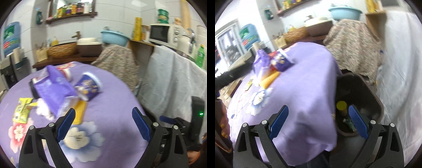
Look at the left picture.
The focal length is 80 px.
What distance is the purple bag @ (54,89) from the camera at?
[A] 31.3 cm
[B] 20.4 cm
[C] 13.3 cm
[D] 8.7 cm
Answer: [B] 20.4 cm
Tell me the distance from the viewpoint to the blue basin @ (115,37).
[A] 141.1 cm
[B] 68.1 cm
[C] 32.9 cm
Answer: [B] 68.1 cm
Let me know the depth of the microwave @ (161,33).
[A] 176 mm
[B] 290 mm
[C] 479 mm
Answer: [C] 479 mm
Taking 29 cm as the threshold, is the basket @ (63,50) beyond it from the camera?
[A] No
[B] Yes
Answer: [B] Yes
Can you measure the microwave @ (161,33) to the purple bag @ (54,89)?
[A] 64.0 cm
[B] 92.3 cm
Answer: [B] 92.3 cm
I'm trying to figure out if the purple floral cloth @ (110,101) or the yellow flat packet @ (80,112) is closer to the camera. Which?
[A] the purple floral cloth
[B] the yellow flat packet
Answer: [B] the yellow flat packet
